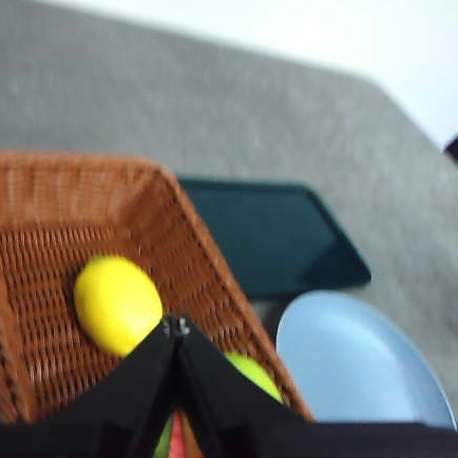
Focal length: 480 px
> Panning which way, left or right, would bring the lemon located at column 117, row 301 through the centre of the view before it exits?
left
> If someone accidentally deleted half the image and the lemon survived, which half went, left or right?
right
